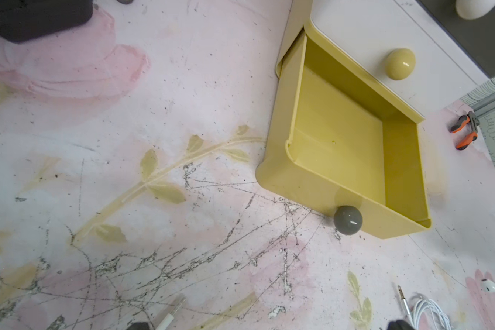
Can I get the width of the dark grey ball knob at column 348, row 216? A rough figure will do. 1 inch
From where this photo was taken, how far away is the white drawer at column 373, row 20? A rough figure will do. 10 inches
